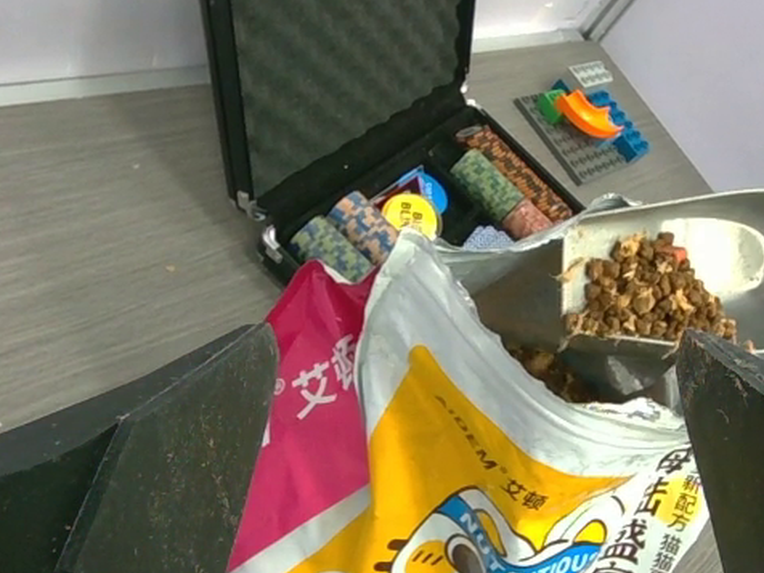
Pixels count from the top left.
Measure the gap from the fingertips to the scoop near (763, 241). No need to be exact. Spell it out.
Answer:
two hundred forty-eight millimetres
